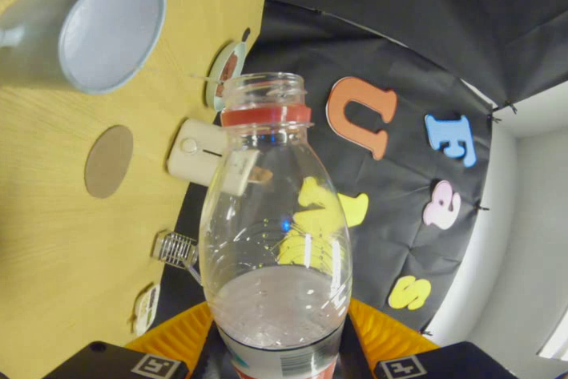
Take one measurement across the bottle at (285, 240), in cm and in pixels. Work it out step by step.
Real span ≈ 5.9 cm
Opposite edges: (196, 251), (348, 234)
Span in the image = √((348 − 196)² + (251 − 234)²) = 153 px
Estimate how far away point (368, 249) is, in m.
1.009
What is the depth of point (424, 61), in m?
1.004
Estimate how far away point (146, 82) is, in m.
0.286
